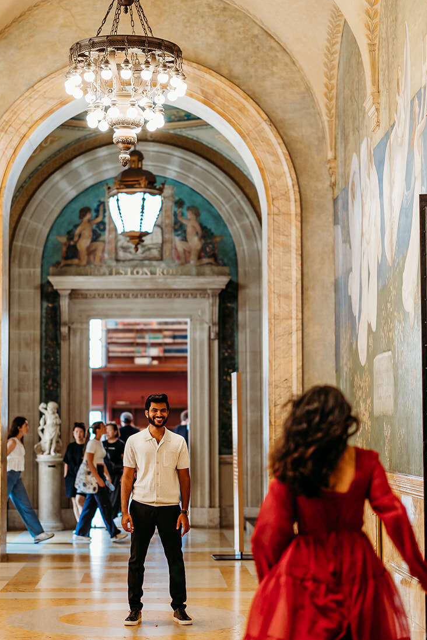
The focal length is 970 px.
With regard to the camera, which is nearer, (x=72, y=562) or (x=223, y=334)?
(x=72, y=562)

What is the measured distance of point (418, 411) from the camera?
7032 mm

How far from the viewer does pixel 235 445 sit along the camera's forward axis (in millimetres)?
10170

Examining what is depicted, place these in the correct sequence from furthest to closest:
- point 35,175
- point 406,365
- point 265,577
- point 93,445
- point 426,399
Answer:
point 35,175 → point 93,445 → point 406,365 → point 426,399 → point 265,577

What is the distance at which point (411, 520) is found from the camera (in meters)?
7.31

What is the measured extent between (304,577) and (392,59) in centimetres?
578

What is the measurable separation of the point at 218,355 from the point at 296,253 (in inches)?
181

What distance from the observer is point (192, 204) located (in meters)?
15.5

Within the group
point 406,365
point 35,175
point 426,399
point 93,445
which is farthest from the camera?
point 35,175

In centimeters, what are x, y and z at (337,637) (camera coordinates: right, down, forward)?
(42, 107, 325)

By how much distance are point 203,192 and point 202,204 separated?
21 centimetres

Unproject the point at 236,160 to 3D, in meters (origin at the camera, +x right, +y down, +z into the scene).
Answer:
(0.35, -2.47, 14.99)

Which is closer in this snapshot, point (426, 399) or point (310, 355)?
point (426, 399)

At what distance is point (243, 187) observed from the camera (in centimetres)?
1524

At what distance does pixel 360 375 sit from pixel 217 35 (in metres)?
4.29

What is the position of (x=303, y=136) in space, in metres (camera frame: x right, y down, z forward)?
(1.00, -2.05, 10.83)

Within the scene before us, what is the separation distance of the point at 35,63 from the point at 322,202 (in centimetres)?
354

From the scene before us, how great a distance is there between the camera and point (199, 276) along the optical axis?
49.1 ft

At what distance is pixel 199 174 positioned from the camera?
15.3 meters

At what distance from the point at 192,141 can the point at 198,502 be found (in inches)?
221

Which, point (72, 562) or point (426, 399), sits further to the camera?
point (72, 562)

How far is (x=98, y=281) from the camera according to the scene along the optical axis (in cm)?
1485

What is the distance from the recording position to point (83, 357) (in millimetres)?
14871
